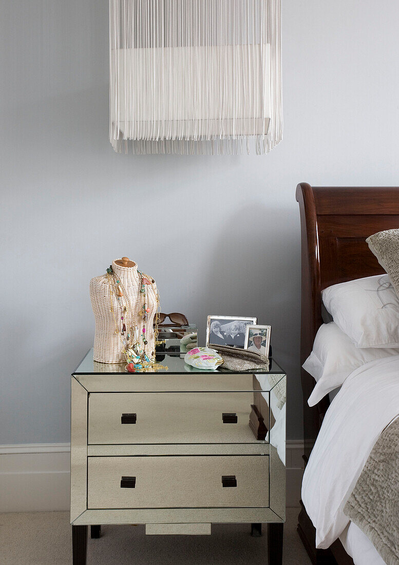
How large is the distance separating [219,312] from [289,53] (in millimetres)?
1093

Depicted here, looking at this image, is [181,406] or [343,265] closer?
[181,406]

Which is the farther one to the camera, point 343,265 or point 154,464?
point 343,265

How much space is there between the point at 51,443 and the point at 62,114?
1.34m

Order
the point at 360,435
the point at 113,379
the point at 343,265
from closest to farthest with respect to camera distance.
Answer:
1. the point at 360,435
2. the point at 113,379
3. the point at 343,265

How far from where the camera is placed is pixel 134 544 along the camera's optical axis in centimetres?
162

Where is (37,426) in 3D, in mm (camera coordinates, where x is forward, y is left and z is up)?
(1849, 669, -593)

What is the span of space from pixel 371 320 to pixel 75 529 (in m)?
1.08

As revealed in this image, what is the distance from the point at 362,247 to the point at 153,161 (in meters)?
0.89

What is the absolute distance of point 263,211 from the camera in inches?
73.0

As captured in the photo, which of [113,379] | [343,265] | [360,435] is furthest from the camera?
[343,265]

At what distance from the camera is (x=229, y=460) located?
53.6 inches

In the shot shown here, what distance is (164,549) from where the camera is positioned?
159 cm

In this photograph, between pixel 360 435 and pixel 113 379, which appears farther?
pixel 113 379

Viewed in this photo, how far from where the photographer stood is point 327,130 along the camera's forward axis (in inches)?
72.6

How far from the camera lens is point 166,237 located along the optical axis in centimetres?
185

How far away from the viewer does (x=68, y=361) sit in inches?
73.0

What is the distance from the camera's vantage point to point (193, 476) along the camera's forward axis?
4.45 feet

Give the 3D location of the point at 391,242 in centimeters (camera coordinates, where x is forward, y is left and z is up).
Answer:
(131, -56, 12)

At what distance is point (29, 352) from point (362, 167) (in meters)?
1.57

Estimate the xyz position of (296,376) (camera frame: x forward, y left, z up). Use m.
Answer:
(1.87, -0.40, -0.39)

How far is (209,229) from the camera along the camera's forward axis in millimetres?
1853

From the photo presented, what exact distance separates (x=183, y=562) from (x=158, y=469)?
0.42 m
